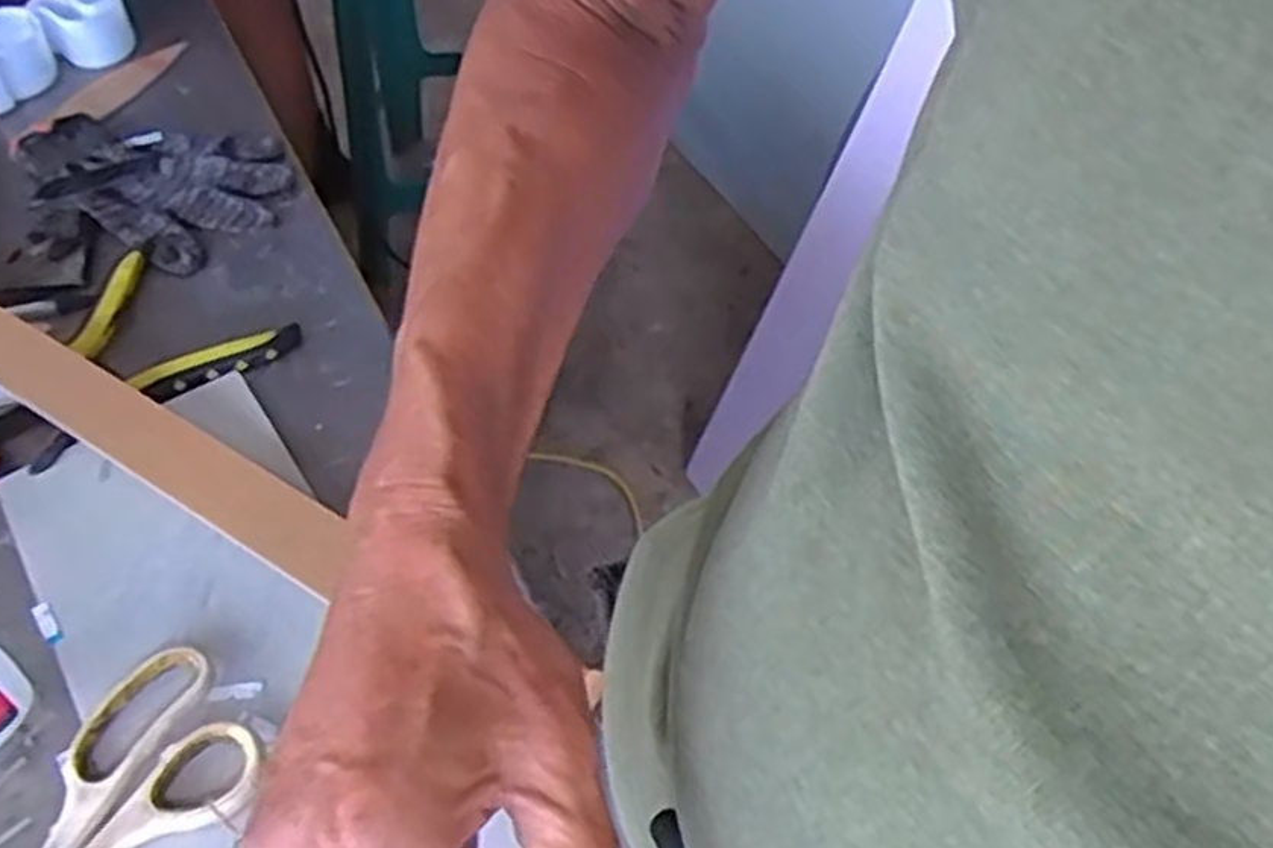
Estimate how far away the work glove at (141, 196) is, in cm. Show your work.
Endpoints: (17, 157), (298, 189)
True size: about 19.0 cm
Apparent size = sqrt((298 - 17)^2 + (189 - 157)^2) = 283 px
Focal length: about 1140 px
Distance from the camera = focal length * true size / apparent size = 1140 * 19.0 / 283 = 76.5 cm
